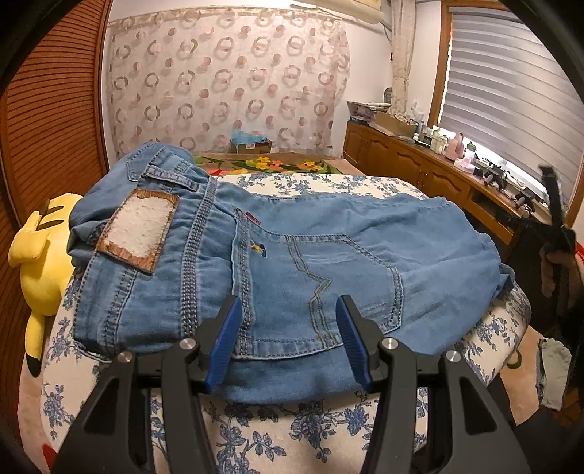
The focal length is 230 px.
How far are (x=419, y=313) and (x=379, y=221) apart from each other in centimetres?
15.3

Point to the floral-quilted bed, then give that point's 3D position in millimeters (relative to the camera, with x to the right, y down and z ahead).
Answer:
(299,430), at (7, 130, 114)

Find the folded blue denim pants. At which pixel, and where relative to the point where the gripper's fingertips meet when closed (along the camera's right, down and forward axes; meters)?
(292, 263), offset (0.003, -0.015, 0.086)

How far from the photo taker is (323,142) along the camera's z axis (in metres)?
2.129

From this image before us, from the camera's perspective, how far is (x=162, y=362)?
0.060 metres

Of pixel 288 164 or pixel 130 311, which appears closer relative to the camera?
pixel 130 311

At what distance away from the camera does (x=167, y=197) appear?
172 mm

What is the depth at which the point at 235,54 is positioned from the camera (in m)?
1.392

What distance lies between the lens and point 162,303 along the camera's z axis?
12.3 centimetres

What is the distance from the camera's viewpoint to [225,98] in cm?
163.0

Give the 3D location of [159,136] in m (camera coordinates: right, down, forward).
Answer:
(-1.182, -0.956, 1.625)

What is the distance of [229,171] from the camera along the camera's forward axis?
45.18 inches

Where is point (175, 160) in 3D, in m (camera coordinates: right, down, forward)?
(-0.119, -0.085, 0.200)

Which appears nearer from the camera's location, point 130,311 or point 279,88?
point 130,311

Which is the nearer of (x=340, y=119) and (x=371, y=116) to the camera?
(x=371, y=116)

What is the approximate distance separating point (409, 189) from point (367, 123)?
69.02 inches

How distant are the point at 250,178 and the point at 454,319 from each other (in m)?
0.395

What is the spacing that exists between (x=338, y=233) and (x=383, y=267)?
69 mm

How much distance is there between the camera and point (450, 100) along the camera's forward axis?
1.286 meters
